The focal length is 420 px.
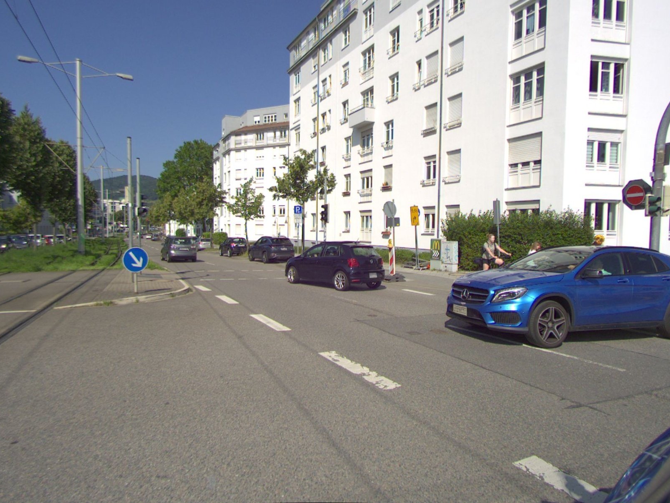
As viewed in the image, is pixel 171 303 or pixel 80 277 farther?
pixel 80 277

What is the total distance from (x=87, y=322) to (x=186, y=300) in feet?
9.19

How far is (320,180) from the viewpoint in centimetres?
2353

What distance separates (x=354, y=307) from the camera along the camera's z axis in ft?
31.3

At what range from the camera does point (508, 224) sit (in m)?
17.6

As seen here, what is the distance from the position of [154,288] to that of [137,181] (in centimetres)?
611

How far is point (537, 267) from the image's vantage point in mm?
7132

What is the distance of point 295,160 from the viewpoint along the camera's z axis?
2259 cm

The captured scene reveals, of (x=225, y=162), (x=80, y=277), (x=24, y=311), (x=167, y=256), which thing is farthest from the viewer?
(x=225, y=162)

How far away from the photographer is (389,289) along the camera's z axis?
13240 mm

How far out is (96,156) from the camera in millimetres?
26840

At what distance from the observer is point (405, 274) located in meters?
17.9

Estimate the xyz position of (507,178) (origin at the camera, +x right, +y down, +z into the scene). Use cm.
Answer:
(798, -324, 1953)

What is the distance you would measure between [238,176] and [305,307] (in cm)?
5929

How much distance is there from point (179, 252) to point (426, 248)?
14794 millimetres

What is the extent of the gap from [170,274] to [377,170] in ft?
54.7

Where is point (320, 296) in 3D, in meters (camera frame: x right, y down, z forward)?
(-0.38, 1.16, 11.10)

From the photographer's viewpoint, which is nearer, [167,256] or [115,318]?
[115,318]

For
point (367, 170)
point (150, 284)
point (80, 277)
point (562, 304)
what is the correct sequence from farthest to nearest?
1. point (367, 170)
2. point (80, 277)
3. point (150, 284)
4. point (562, 304)

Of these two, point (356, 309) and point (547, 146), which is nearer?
point (356, 309)

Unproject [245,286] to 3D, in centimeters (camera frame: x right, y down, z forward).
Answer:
(-287, 107, 1319)

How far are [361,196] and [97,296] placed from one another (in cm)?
2340

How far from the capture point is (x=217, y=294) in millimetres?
10964
